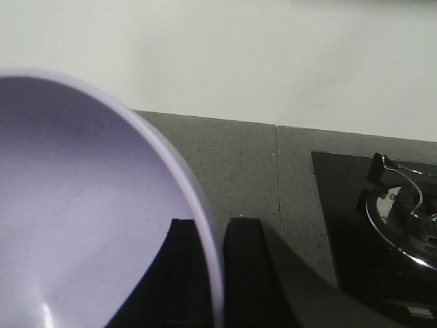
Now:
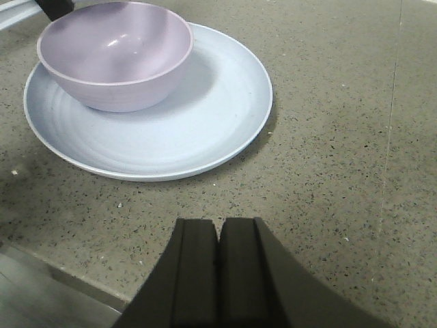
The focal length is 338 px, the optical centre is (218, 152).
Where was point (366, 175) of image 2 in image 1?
hidden
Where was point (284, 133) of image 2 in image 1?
hidden
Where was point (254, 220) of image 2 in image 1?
on the gripper
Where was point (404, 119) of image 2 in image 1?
[292, 237]
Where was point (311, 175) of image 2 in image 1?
hidden
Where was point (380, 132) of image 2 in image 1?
hidden
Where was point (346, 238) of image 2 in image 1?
out of view
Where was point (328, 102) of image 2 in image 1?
hidden
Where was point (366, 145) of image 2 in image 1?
hidden
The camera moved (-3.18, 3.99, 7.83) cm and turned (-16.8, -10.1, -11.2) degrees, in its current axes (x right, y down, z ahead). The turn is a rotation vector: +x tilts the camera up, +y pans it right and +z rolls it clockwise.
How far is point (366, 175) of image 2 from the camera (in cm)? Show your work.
In image 1: hidden, so can't triangulate
Depth by eye: about 30.2 cm
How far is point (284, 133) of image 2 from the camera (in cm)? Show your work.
In image 1: hidden, so can't triangulate
Depth by eye: about 32.6 cm
